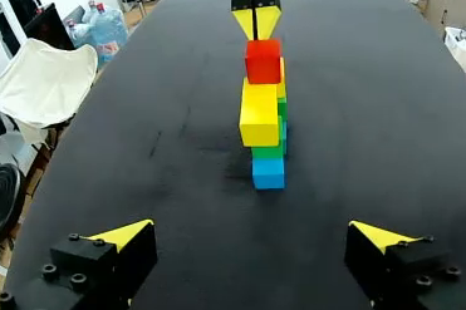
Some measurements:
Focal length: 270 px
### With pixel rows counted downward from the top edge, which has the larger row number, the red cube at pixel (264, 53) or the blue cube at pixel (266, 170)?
the blue cube

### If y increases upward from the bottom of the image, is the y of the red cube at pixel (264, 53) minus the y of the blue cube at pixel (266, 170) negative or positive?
positive

